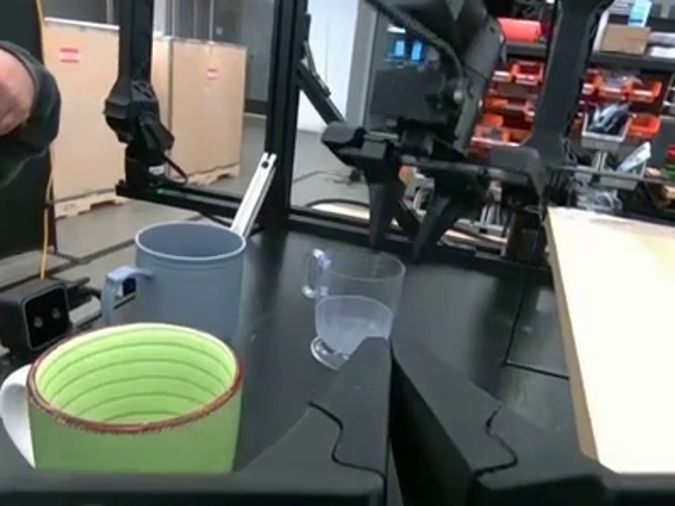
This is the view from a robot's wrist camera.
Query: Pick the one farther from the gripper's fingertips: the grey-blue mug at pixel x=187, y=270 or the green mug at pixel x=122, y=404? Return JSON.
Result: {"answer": "grey-blue mug"}
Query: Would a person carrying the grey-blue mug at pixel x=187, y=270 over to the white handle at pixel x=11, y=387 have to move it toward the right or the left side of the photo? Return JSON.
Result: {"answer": "left"}
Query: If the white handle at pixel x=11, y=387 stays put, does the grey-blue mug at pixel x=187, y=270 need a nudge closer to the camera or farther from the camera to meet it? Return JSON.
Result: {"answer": "closer"}
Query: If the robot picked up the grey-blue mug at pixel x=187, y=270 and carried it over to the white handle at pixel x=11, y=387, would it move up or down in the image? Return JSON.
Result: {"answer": "down"}
